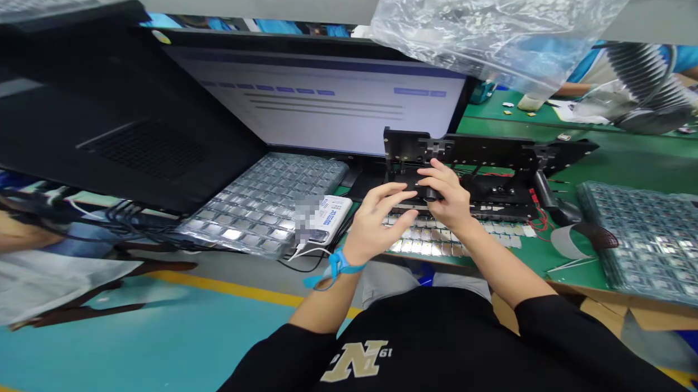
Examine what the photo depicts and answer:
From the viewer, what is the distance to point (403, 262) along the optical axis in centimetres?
62.1

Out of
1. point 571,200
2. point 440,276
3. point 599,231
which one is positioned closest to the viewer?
point 599,231

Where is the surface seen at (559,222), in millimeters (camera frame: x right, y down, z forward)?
(489, 88, 288)

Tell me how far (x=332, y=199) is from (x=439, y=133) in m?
0.305

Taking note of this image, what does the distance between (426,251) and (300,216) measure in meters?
0.298

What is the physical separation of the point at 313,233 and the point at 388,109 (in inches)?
13.95

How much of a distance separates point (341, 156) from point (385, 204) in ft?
1.193

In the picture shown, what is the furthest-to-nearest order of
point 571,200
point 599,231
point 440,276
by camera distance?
point 440,276 > point 571,200 > point 599,231

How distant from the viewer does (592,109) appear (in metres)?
0.374

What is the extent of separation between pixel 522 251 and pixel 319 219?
46.1 centimetres

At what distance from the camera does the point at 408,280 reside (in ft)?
1.770

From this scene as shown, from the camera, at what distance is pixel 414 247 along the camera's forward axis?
0.358 metres

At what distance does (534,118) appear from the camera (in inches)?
19.68

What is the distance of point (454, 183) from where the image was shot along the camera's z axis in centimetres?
21.4

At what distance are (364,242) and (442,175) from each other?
160 mm

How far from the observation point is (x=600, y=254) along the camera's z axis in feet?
0.773

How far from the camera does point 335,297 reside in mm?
284

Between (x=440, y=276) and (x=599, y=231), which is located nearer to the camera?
(x=599, y=231)

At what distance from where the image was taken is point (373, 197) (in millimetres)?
234

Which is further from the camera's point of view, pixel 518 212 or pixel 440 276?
pixel 440 276

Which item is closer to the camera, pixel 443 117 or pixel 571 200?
pixel 443 117

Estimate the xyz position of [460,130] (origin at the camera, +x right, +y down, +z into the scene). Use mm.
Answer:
(442, -359, 607)

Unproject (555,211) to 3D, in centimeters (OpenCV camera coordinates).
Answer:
(49.4, 5.5, 30.0)
